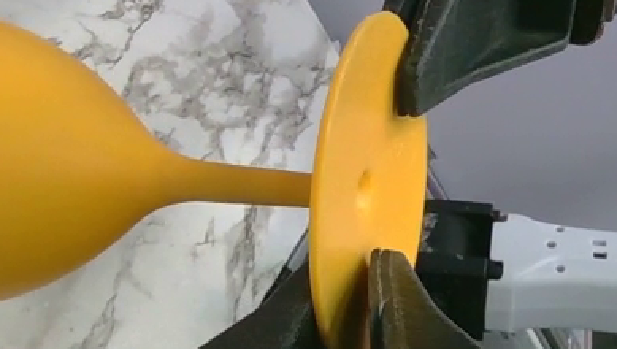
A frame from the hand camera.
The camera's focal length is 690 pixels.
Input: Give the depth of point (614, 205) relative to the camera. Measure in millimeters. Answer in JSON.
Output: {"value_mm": 699}
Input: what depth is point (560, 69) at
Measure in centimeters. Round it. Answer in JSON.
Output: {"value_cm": 64}
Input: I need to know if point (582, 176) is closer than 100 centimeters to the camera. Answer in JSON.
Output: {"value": true}
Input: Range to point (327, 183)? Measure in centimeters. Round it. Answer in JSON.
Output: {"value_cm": 12}
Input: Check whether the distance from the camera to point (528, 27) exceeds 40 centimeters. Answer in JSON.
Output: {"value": false}
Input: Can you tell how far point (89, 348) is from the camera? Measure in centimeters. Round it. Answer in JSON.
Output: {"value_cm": 36}
